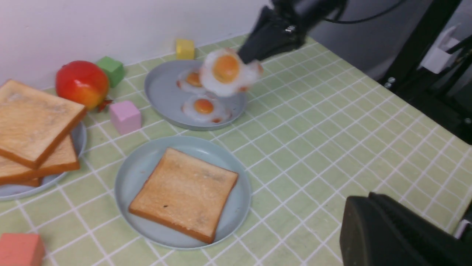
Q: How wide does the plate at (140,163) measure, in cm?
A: 19.7 cm.
